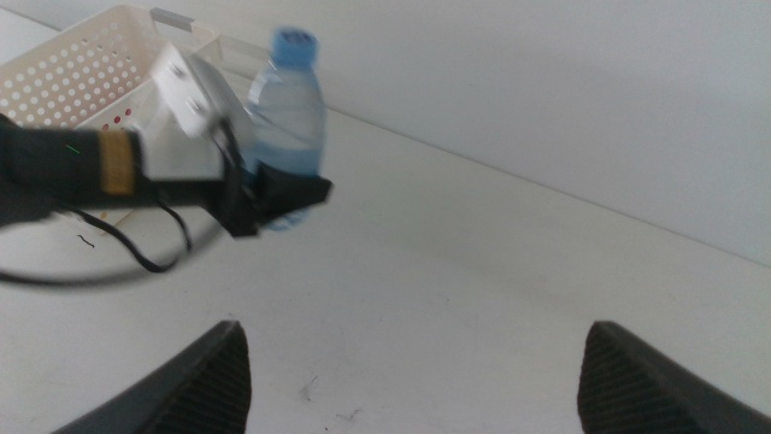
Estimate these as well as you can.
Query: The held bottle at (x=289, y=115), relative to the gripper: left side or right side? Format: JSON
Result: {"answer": "left"}
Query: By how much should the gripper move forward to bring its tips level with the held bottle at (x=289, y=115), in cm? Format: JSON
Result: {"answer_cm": 28.3}
